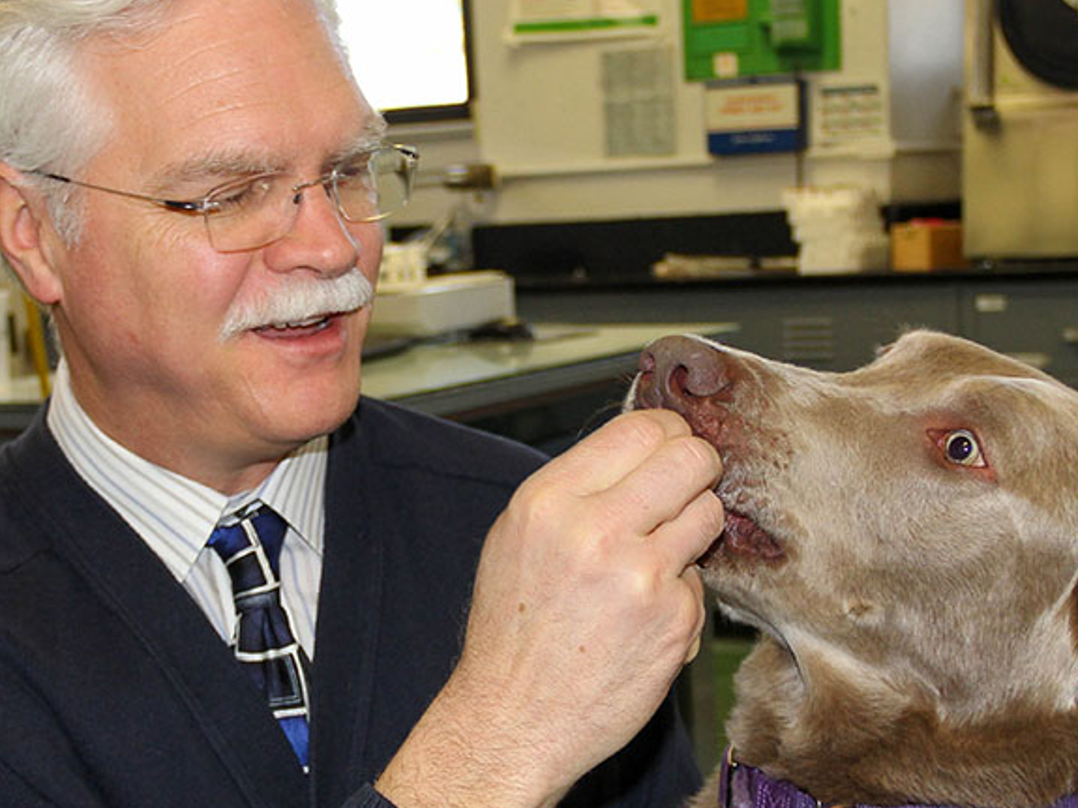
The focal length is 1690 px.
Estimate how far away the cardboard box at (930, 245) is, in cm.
518.8
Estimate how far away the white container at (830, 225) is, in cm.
530.5
